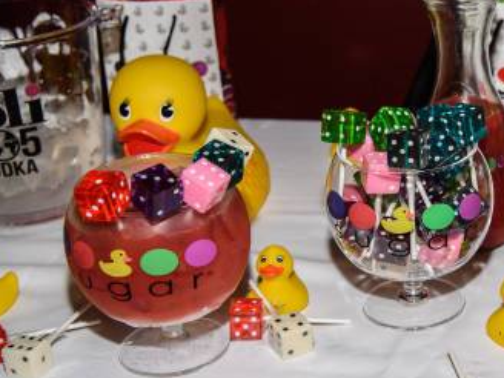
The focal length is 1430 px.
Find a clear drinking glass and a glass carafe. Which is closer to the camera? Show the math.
Clear drinking glass: at (411, 234), depth ~ 129.1 cm
Glass carafe: at (470, 76), depth ~ 144.7 cm
Compare the depths: 129.1 < 144.7
Answer: clear drinking glass
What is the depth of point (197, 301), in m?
1.269
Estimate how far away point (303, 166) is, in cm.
171.2
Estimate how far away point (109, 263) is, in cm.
123.0
